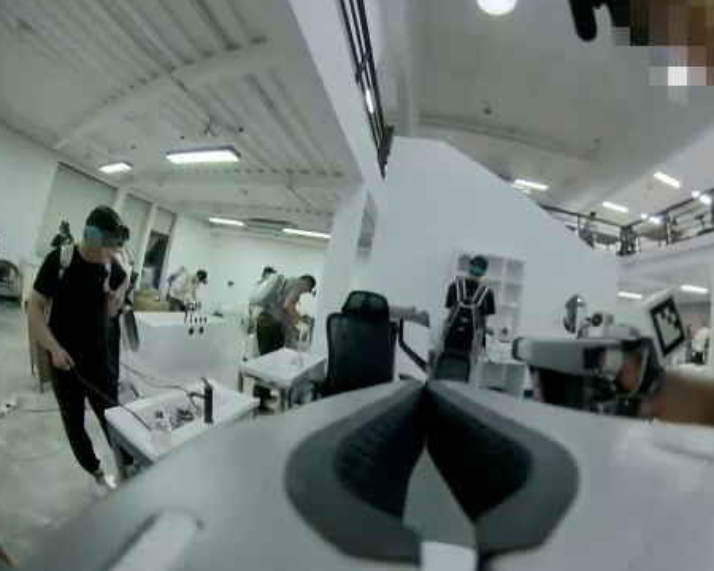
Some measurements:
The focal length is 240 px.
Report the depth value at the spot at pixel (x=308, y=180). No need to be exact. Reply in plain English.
10 ft or so.
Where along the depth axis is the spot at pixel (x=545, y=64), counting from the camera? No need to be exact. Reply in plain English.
Approximately 8 ft.
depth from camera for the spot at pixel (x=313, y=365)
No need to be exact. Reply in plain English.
Approximately 7 ft.
